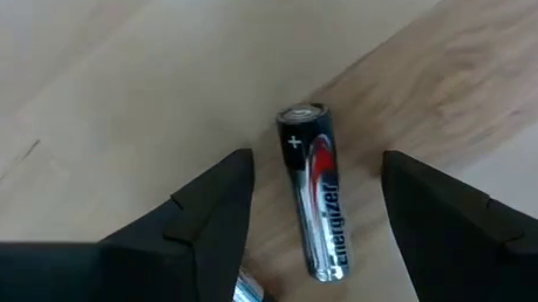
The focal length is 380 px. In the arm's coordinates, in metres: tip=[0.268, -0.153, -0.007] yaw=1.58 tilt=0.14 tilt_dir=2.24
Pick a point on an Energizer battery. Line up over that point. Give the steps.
Energizer battery: at (313, 192)
Where the gripper would land: (314, 172)
Gap right in the image ≈ -0.003 m
Gap up in the image ≈ 0.001 m
Image right, in the arm's axes = (cos(yaw), sin(yaw)) = (cos(1.58), sin(1.58)) = (-0.009, 1.000)
Image up, in the arm's axes = (-sin(yaw), cos(yaw)) = (-1.000, -0.009)
Move = gap right × image right + gap up × image up = -0.003 × (-0.009, 1.000) + 0.001 × (-1.000, -0.009) = (-0.001, -0.003) m
Target = tip + move = (0.268, -0.153) + (-0.001, -0.003) = (0.267, -0.156) m
Distance to move = √((-0.001)² + (-0.003)²) = 0.003 m
Lined up before moving (within 0.02 m)? 0.003 < 0.02, so yes
